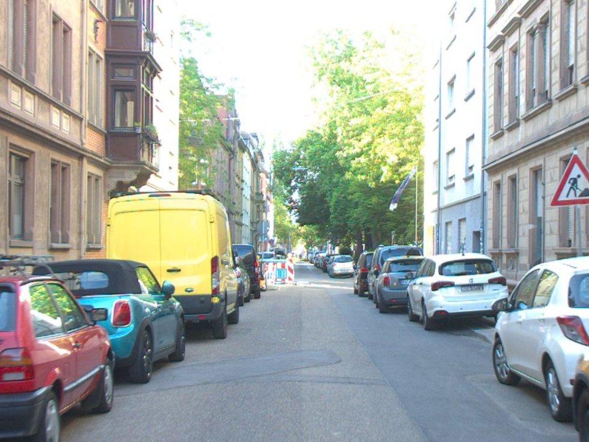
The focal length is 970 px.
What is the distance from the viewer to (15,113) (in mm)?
20494

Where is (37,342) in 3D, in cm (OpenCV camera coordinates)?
(-181, 82, 685)

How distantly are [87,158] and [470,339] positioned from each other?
529 inches

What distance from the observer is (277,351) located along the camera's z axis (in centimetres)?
1490

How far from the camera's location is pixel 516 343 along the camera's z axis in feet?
36.7

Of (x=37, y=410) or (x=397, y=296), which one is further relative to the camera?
(x=397, y=296)

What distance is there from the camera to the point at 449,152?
4004 cm

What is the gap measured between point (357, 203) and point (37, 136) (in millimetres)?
58280

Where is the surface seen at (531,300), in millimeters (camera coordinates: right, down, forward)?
(2712, 868, 10930)

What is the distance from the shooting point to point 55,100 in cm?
2359

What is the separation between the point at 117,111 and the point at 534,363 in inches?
936

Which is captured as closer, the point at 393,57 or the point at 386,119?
the point at 386,119

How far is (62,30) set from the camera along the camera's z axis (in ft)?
80.9

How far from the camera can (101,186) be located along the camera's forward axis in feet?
96.9

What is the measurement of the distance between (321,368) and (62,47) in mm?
14834

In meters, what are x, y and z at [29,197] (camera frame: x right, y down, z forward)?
(-5.99, -0.50, 22.12)

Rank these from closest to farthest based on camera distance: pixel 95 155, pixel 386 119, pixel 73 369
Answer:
pixel 73 369, pixel 95 155, pixel 386 119

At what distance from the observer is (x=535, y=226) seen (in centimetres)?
2493

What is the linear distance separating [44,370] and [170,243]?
9750 mm

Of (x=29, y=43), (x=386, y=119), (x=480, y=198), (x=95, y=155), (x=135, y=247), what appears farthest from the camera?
(x=386, y=119)

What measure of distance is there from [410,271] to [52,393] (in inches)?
756

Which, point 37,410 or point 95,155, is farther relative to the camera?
point 95,155

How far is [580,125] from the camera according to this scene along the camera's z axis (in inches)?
788
